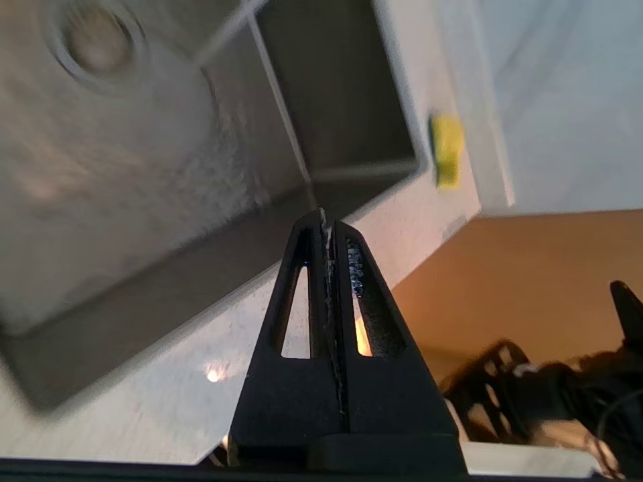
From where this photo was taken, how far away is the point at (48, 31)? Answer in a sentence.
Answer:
Relative to the camera, the point at (48, 31) sits at a depth of 17.7 inches.
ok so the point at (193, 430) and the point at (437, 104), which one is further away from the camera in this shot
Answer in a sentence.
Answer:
Of the two, the point at (193, 430) and the point at (437, 104), the farther is the point at (437, 104).
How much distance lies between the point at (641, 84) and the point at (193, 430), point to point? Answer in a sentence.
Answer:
The distance of the point at (641, 84) from the point at (193, 430) is about 22.7 inches.
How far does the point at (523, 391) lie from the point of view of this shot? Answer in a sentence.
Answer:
From the look of it, the point at (523, 391) is 27.0 inches from the camera.
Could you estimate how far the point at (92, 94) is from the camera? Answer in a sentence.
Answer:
The estimated depth of the point at (92, 94) from the camera is 19.1 inches.
